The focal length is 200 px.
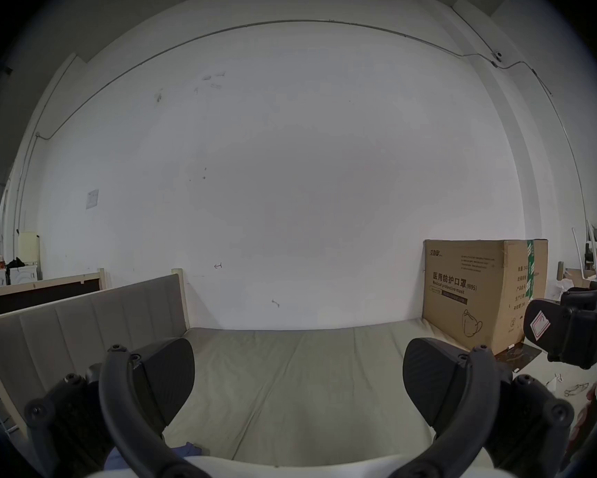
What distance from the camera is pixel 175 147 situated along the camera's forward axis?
43.48 inches

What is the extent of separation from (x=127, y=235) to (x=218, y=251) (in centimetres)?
79.5

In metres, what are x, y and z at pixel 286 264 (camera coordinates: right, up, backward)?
(-0.069, -0.144, -1.084)

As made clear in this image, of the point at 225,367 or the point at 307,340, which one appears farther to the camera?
the point at 307,340

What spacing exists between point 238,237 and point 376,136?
1.05m

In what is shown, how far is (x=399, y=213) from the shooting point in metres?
1.07

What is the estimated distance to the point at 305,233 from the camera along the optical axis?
3.561 ft

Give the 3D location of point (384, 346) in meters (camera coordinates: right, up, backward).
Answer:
(0.404, -0.500, -0.777)

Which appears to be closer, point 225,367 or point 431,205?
point 225,367

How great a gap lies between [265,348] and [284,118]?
4.339 feet

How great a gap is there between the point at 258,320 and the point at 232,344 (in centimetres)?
23.2

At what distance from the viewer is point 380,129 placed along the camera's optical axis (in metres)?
1.08

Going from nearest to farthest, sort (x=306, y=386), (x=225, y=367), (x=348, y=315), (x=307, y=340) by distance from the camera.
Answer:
(x=306, y=386) → (x=225, y=367) → (x=307, y=340) → (x=348, y=315)

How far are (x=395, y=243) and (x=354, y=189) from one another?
395 mm

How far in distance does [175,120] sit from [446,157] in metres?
1.97

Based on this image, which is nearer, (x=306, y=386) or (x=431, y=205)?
(x=306, y=386)

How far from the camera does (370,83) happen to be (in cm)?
109.2

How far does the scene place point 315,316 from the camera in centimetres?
107.0

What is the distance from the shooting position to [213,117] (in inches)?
43.81

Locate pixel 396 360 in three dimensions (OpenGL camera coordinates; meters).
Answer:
(0.409, -0.497, -0.647)

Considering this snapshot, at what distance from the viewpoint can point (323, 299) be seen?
107.4cm

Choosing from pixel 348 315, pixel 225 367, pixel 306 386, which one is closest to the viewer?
pixel 306 386

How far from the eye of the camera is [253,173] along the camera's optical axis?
3.607ft
